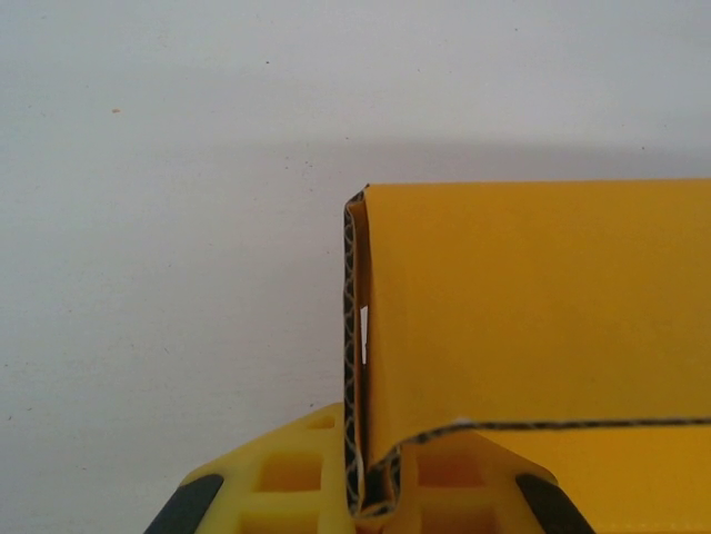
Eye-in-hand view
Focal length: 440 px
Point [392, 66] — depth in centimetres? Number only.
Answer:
25.7
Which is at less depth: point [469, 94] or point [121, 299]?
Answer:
point [121, 299]
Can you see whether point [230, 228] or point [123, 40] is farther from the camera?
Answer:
point [123, 40]
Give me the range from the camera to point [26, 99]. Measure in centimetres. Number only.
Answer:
21.4
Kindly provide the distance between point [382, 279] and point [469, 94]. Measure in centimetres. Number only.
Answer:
22.2
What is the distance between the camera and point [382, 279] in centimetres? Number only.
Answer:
7.2
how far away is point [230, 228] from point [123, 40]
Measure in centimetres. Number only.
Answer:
13.1
